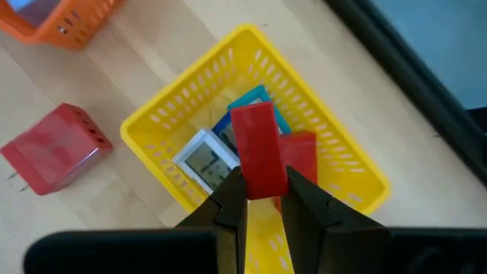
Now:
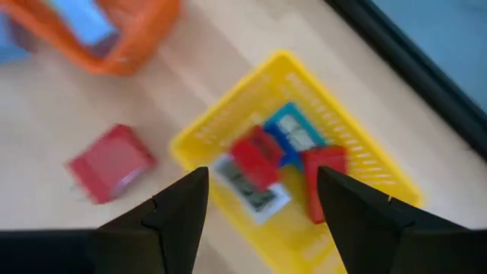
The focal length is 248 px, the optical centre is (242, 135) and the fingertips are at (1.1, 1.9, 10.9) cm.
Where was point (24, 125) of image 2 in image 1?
out of view
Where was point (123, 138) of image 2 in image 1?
[70, 119]
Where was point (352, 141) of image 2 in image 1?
[322, 126]
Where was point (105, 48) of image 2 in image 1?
[43, 14]
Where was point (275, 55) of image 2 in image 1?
[239, 29]
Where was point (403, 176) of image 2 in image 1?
[371, 163]
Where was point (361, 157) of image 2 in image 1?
[331, 143]
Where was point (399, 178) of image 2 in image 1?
[366, 166]
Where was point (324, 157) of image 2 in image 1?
[294, 144]
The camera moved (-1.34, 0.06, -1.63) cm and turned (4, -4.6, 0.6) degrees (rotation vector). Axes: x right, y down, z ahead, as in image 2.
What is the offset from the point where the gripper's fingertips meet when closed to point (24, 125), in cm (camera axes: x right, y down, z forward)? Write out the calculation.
Same point in image 1: out of view, so can't triangulate
Depth ≈ 23.6 cm
Right of the camera ≈ -21.0 cm
Down from the camera ≈ -1.0 cm
Offset = (right, down, depth) - fingertips = (-21.0, -1.0, 23.6) - (1.1, 1.9, 10.9) = (-22.1, -2.9, 12.7) cm
Would the fingertips close on that exact spot? no
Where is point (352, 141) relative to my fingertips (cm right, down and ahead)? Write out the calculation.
Same point in image 1: (322, 126)
Lens distortion: small
Without the rotation = (322, 126) rotated by (-4, 4.6, -0.6) degrees = (345, 142)
Parallax in x = 345 - 352 = -7 px, too small to triangulate
Depth ≈ 19.6 cm
Right of the camera = (x - centre x) * depth / focal length = (352 - 242) * 19.6 / 248 = 8.7 cm
Down from the camera = (y - centre y) * depth / focal length = (141 - 135) * 19.6 / 248 = 0.5 cm
Offset = (right, down, depth) - fingertips = (8.7, 0.5, 19.6) - (1.1, 1.9, 10.9) = (7.6, -1.4, 8.7) cm
Would the fingertips close on that exact spot? no
